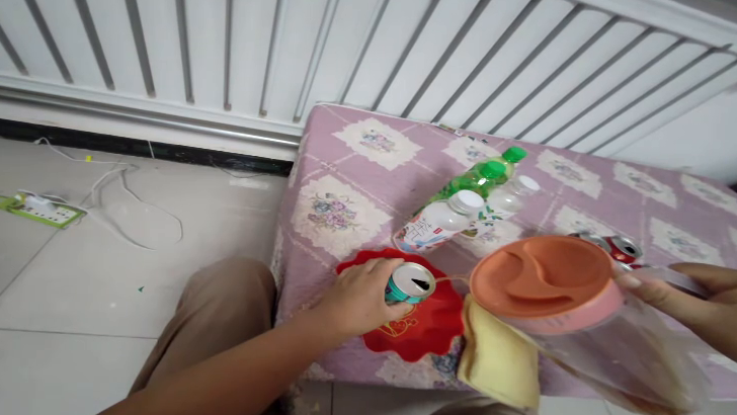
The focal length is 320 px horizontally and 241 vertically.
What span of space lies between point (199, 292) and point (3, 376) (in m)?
0.67

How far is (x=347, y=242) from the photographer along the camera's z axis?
53.0cm

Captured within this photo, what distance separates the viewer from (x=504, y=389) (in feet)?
1.35

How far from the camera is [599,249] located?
29.1 cm

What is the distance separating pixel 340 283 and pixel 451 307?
0.19 metres

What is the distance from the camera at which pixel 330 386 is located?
79.3 cm

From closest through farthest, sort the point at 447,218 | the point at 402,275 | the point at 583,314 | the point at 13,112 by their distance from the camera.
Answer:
the point at 583,314
the point at 402,275
the point at 447,218
the point at 13,112

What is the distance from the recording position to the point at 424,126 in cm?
91.4

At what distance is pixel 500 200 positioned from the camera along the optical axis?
54.9 centimetres

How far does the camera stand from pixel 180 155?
107.5 cm

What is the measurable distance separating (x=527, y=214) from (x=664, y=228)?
0.45m

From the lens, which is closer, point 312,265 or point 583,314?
point 583,314

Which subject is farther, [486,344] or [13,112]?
[13,112]

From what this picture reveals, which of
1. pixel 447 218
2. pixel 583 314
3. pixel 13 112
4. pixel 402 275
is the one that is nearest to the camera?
pixel 583 314

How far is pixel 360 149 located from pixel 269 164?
0.57 metres

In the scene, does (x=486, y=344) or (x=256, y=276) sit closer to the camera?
(x=486, y=344)

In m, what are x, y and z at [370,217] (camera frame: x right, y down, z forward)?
(0.001, 0.024, 0.586)

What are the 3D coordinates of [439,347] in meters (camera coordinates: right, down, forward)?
(0.085, 0.232, 0.422)

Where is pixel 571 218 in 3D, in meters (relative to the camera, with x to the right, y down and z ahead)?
(0.470, 0.031, 0.814)

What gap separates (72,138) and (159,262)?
0.67m

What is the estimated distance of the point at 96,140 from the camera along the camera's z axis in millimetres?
964

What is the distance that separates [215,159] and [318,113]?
0.56 meters

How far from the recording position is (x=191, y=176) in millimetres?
1070
